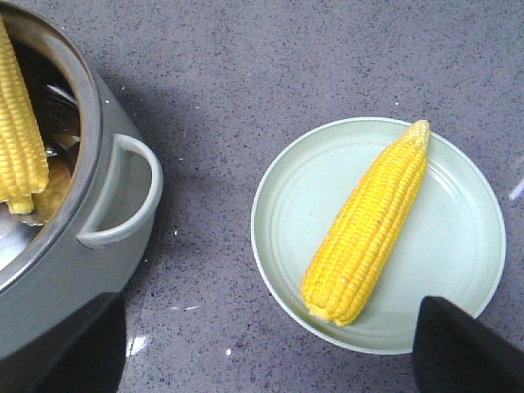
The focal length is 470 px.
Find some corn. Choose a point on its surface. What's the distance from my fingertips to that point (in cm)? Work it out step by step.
Where the fingertips would meet: pixel (275, 329), depth ~ 12.0 cm
Corn: pixel (343, 274), depth ~ 33.8 cm
Forward = object depth - fingertip depth = 33.8 - 12.0 = 21.8 cm
Right of the fingertips ~ 4.9 cm
Down from the fingertips ~ 1.5 cm
Distance = sqrt(forward**2 + right**2 + down**2) = sqrt(21.8**2 + 4.9**2 + 1.5**2) = 22.4 cm
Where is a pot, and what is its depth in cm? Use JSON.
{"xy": [39, 297], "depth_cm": 28.3}
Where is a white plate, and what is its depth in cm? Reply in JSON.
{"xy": [449, 250], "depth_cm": 38.5}
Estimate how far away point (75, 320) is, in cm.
9.9
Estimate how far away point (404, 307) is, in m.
0.37
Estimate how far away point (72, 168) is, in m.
0.39
